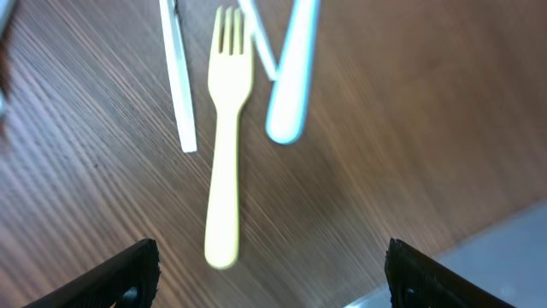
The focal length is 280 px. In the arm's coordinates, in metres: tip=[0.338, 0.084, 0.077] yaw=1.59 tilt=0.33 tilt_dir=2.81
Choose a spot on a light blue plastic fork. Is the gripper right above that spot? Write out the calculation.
Light blue plastic fork: pixel (285, 118)
Spot straight below the gripper: (257, 185)
Offset right in the image ≈ 0.017 m
Offset up in the image ≈ 0.044 m
Image right, in the arm's axes = (cos(yaw), sin(yaw)) = (cos(1.59), sin(1.59)) = (-0.019, 1.000)
Image up, in the arm's axes = (-sin(yaw), cos(yaw)) = (-1.000, -0.019)
Move = offset right × image right + offset up × image up = 0.017 × (-0.019, 1.000) + 0.044 × (-1.000, -0.019) = (-0.044, 0.016) m
Goal = tip + move = (0.338, 0.084) + (-0.044, 0.016) = (0.294, 0.100) m
Length of the move = √((-0.044)² + 0.016²) = 0.047 m
Lined up (within 0.02 m)? 0.047 ≥ 0.02, so no
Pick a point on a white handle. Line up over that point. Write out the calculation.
White handle: pixel (223, 215)
Spot straight below the gripper: (257, 185)
Offset right in the image ≈ -0.022 m
Offset up in the image ≈ -0.018 m
Image right, in the arm's axes = (cos(yaw), sin(yaw)) = (cos(1.59), sin(1.59)) = (-0.019, 1.000)
Image up, in the arm's axes = (-sin(yaw), cos(yaw)) = (-1.000, -0.019)
Move = offset right × image right + offset up × image up = -0.022 × (-0.019, 1.000) + (-0.018) × (-1.000, -0.019) = (0.018, -0.022) m
Goal = tip + move = (0.338, 0.084) + (0.018, -0.022) = (0.356, 0.062) m
Length of the move = √(0.018² + (-0.022)²) = 0.028 m
Lined up to begin with (within 0.02 m)? 0.028 ≥ 0.02, so no
